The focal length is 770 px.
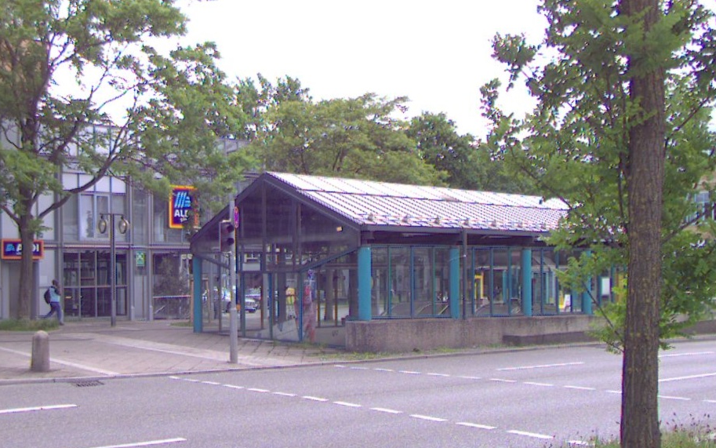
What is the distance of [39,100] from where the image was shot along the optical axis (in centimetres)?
2277

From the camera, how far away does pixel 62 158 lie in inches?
996

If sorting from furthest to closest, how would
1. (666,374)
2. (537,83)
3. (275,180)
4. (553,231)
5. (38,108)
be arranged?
(38,108) > (275,180) > (666,374) > (553,231) > (537,83)

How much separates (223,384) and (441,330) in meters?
10.2

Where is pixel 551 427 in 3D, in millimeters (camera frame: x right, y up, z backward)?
(1951, -2030, -8347)

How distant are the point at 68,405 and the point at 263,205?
14.9 metres

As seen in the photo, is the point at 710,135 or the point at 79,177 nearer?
the point at 710,135

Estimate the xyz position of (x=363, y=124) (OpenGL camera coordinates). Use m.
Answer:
(0.11, 4.40, -36.75)

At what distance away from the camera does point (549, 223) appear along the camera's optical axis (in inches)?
204

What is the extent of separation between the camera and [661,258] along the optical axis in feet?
16.2

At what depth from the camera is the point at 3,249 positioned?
91.4ft

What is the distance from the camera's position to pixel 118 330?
2173cm

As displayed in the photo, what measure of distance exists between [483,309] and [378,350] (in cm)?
545

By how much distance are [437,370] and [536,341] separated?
28.9ft

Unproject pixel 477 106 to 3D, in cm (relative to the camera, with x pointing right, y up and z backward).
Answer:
(74, 72, -524)

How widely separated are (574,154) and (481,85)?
740 millimetres

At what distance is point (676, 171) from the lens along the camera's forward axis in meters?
4.99

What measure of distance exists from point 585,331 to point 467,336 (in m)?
16.9

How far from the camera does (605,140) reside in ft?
15.6

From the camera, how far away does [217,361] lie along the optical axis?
50.1 feet

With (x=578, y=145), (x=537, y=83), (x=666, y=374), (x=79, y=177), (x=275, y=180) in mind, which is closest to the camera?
(x=537, y=83)

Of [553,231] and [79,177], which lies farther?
[79,177]

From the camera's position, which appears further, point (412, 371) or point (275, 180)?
point (275, 180)
